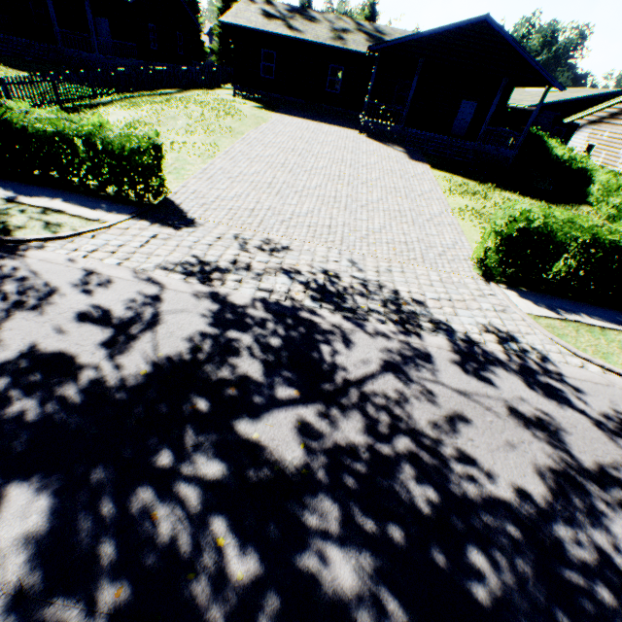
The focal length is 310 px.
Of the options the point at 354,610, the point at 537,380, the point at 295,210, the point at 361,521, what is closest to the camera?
the point at 354,610

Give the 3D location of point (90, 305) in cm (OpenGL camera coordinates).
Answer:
(-380, 9, -536)

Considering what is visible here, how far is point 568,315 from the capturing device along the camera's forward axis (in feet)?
26.2

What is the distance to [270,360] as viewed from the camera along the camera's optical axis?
16.7 feet

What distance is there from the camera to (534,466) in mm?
4379

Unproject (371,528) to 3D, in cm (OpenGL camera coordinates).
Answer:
(67, -238, -341)

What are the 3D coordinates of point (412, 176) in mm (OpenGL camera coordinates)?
(5046, 6688, -15453)

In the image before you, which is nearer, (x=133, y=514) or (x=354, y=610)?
(x=354, y=610)

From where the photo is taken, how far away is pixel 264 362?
198 inches

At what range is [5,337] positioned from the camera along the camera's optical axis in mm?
4535

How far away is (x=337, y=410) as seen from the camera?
4.54m

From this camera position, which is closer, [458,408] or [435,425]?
[435,425]

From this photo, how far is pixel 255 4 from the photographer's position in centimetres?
2348

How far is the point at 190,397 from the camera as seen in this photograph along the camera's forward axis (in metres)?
4.30

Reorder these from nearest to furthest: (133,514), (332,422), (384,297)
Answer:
(133,514) → (332,422) → (384,297)

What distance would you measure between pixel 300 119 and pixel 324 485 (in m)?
22.9

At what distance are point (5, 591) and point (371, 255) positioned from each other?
869 centimetres

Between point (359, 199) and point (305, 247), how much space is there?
467 centimetres

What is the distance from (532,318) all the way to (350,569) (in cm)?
709

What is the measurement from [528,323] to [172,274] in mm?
8192

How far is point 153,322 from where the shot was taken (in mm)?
5309

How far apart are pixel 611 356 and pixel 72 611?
9676 millimetres

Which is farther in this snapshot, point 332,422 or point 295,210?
point 295,210
